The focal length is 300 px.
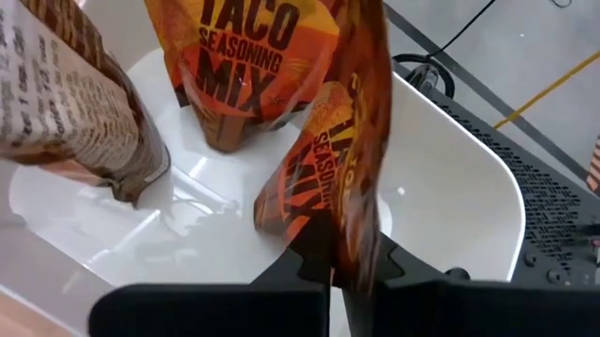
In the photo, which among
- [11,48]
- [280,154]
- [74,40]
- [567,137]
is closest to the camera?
[11,48]

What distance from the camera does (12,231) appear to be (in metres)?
0.134

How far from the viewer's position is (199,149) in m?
0.166

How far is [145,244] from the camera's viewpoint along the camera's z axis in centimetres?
14.8

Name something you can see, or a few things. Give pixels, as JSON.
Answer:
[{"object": "taco seasoning packet", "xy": [352, 140]}]

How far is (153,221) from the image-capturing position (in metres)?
0.151

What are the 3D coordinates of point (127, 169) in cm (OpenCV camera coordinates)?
(-6.8, 0.0, 11.7)

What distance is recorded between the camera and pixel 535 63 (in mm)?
1576

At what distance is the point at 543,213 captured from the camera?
59.7cm

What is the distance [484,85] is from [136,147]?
5.432ft

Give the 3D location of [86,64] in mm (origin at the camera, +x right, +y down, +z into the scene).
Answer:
(-65, -33, 91)

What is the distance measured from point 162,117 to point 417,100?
130mm

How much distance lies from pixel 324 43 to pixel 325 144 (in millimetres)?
34

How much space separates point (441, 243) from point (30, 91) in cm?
15.3

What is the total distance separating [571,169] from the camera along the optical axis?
1.446 meters

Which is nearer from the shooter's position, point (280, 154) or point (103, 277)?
point (103, 277)

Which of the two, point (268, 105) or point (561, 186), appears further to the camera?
point (561, 186)

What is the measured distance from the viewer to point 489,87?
143.4cm
